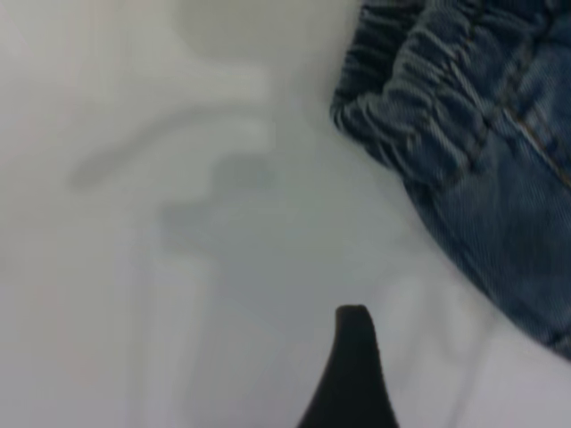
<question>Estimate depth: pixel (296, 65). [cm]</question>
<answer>19.1cm.</answer>
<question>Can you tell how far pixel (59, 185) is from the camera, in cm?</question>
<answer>19.0cm.</answer>
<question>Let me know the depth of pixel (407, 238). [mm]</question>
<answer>203mm.</answer>
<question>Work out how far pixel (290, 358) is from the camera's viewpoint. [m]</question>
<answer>0.210m.</answer>
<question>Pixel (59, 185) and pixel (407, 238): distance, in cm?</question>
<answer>12.5cm.</answer>
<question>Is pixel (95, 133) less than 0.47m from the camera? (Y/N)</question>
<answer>Y.</answer>
